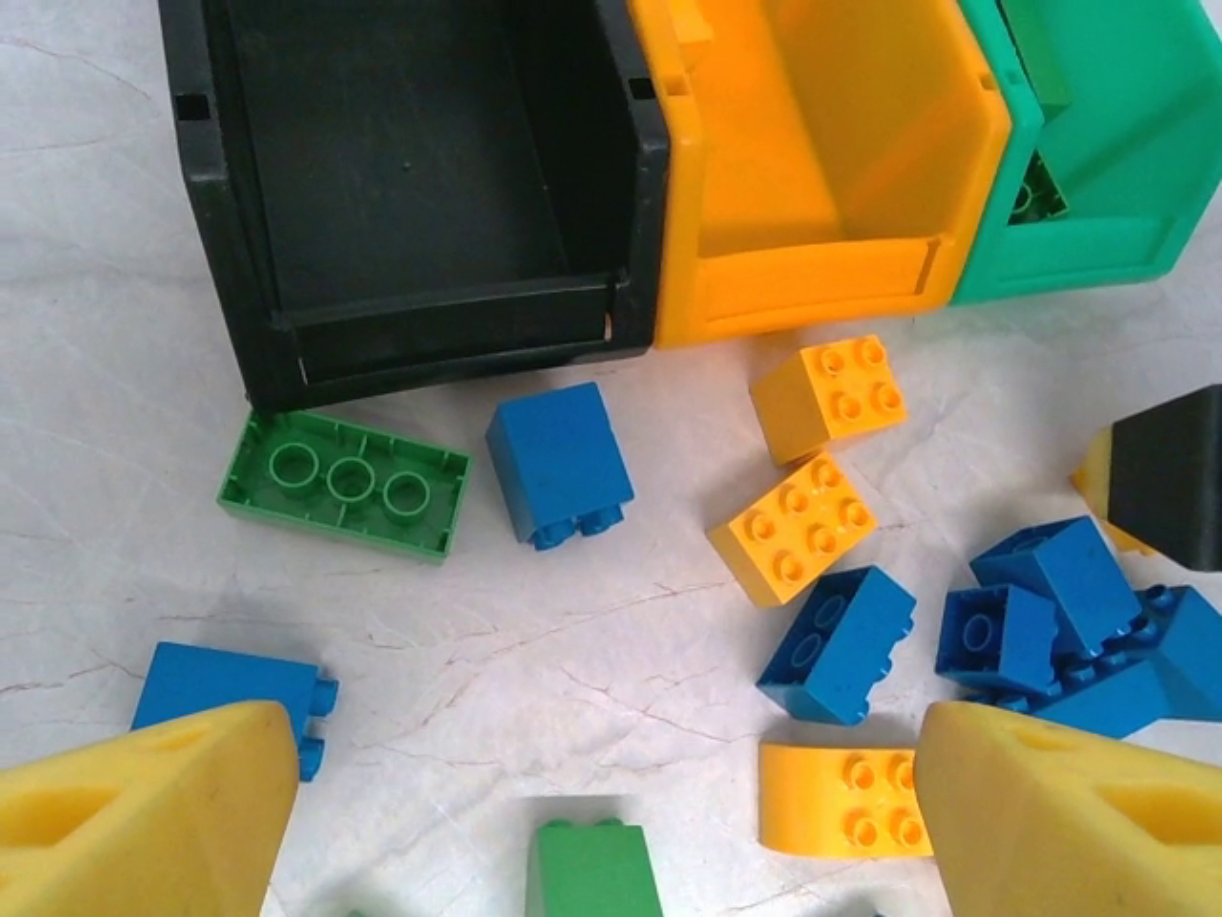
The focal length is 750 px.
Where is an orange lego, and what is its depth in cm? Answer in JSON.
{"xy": [778, 545], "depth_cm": 24.6}
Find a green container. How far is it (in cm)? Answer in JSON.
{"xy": [1110, 172], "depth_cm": 32.2}
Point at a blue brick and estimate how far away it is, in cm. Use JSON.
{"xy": [554, 447], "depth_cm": 22.1}
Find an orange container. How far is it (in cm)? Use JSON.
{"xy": [837, 125], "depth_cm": 30.1}
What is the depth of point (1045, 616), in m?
0.253
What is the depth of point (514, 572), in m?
0.241
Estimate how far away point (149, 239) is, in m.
0.236
